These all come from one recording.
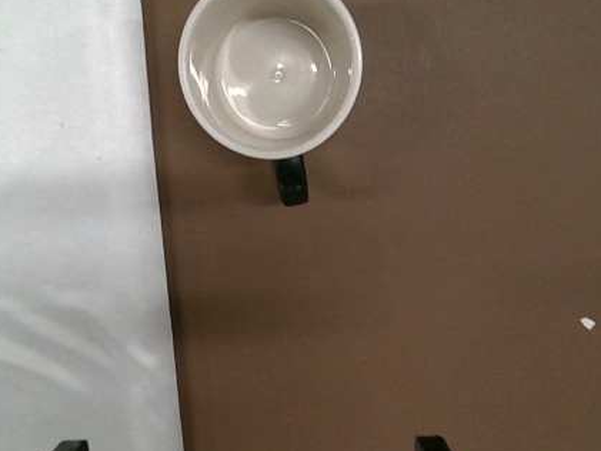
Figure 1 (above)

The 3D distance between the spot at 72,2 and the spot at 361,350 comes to 31 centimetres.
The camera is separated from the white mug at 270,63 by 36 centimetres.
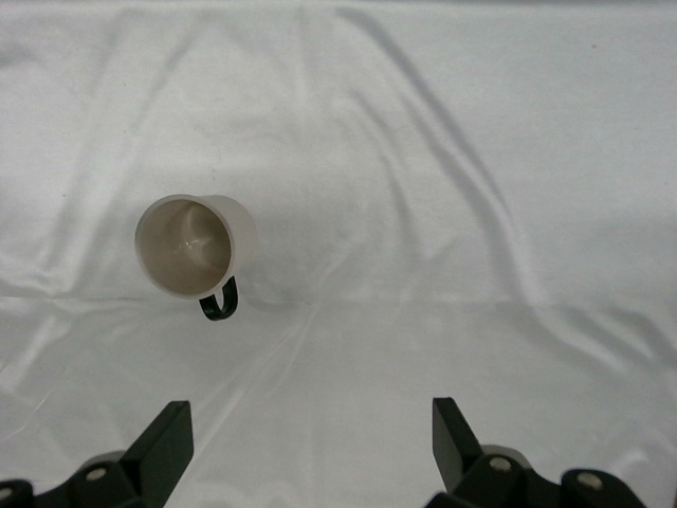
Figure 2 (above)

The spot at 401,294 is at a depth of 44 centimetres.
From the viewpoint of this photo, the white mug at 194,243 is 44 centimetres away.
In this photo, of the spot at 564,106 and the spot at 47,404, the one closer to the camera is the spot at 564,106.
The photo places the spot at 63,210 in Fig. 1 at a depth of 39 centimetres.
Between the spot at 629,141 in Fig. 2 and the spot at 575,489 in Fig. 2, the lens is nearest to the spot at 575,489 in Fig. 2.
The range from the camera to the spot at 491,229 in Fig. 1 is 39 centimetres.
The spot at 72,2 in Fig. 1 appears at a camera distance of 36 centimetres.
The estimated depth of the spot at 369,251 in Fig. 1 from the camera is 39 centimetres.
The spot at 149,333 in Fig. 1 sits 40 centimetres from the camera.
